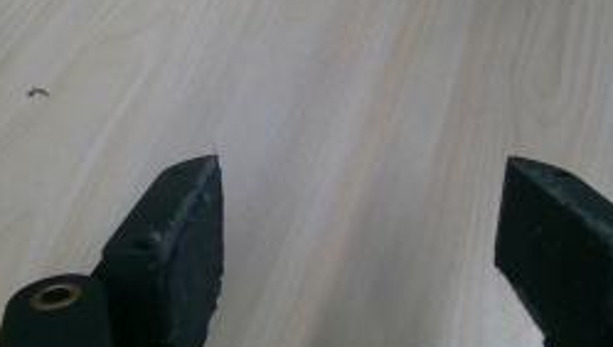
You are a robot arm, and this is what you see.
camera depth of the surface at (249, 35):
227 millimeters
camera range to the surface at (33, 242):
186 millimeters
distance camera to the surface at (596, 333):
73 millimeters
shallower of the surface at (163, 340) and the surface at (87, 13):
the surface at (163, 340)
